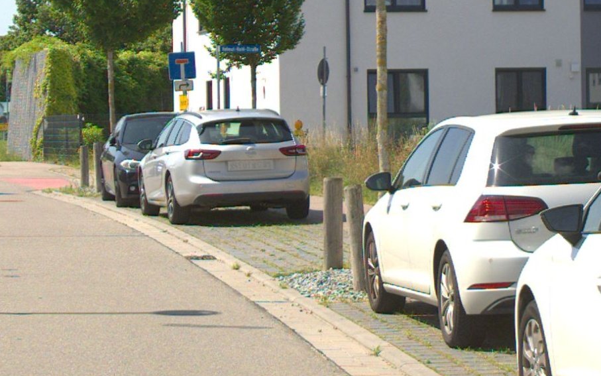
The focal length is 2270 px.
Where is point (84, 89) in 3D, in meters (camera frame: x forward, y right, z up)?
(74.56, -7.11, 3.23)

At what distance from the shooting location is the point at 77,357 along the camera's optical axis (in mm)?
14014

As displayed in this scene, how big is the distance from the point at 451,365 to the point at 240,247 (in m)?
11.5

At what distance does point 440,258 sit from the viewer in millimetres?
14926

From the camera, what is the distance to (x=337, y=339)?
1541cm

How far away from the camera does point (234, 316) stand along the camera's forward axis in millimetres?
16983

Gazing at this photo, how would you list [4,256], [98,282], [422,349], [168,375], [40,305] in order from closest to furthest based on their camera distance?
[168,375] → [422,349] → [40,305] → [98,282] → [4,256]

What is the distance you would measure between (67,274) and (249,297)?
284cm

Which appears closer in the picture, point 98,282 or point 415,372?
point 415,372

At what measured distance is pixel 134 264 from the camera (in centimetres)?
2273

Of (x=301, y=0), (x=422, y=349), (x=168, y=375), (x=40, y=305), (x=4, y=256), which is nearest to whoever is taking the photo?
(x=168, y=375)

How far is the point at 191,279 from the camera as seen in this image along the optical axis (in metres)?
20.8

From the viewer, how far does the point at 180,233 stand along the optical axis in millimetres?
28188

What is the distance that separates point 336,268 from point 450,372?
7.86m

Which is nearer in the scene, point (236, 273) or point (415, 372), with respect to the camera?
point (415, 372)

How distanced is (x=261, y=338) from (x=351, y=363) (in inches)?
57.8

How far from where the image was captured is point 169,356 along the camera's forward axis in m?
14.1

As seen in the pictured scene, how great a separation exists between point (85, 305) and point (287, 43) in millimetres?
32905

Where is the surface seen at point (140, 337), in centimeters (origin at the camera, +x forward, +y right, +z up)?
(1527, -108, -100)

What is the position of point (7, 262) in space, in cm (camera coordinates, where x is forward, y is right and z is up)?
(2288, -296, -75)

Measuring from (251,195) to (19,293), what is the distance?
10.0 meters

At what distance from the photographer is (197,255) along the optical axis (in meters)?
24.3

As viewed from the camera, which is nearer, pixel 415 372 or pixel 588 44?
pixel 415 372
